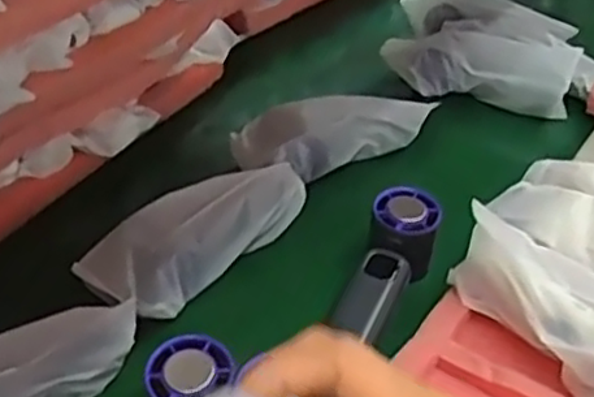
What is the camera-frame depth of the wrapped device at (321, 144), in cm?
72.5
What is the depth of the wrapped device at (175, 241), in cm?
60.3
